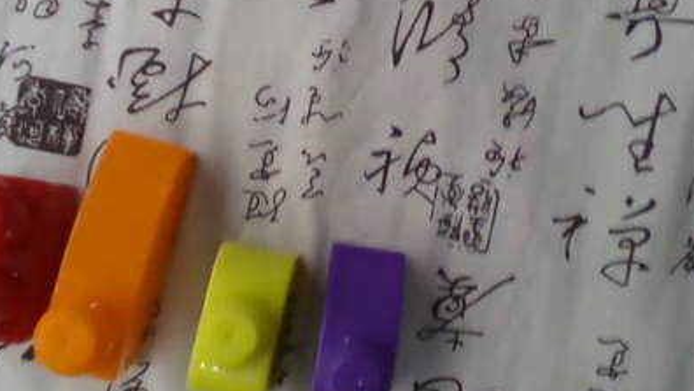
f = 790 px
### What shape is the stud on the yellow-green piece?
The stud is round.

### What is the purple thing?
a toy building brick

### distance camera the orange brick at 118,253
30.5 centimeters.

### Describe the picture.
Red, orange, yellow-green and purple toy building bricks lie on a white surface covered with black East Asian calligraphy and seal marks.

